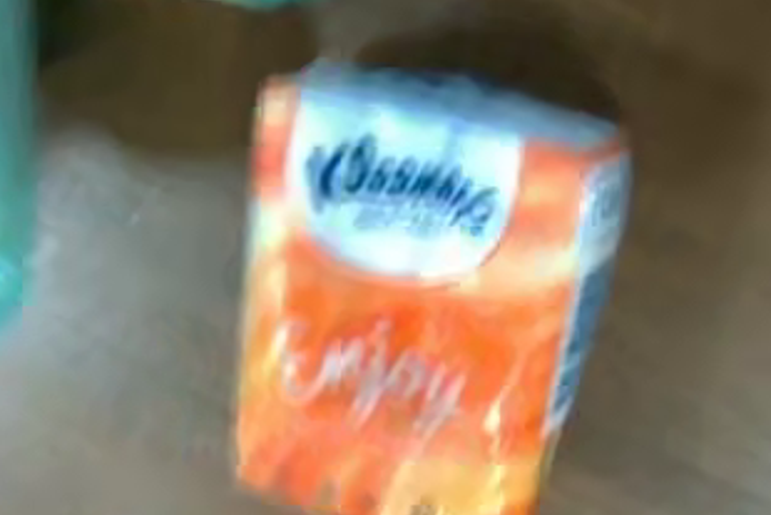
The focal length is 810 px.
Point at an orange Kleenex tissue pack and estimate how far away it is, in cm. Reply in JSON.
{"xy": [426, 314], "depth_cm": 12.1}
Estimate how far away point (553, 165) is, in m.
0.111
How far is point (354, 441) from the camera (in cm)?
13.2
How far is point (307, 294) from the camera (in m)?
0.125
